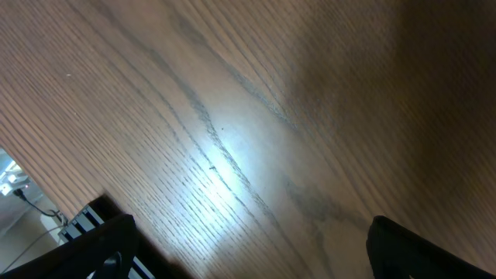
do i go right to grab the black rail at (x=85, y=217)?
No.
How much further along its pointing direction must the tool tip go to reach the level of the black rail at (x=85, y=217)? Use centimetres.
12.3 centimetres.
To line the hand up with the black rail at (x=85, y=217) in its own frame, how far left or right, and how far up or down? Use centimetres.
Left 16.8 centimetres, down 11.1 centimetres.
